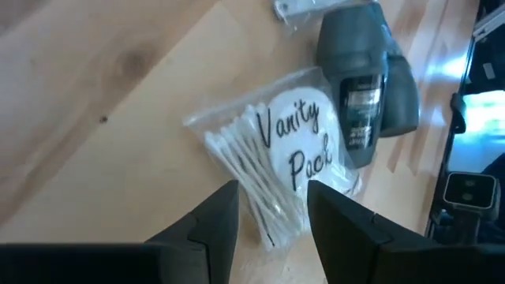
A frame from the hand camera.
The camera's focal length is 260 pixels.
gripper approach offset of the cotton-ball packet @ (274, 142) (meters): 0.027
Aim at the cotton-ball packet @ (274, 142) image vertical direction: up
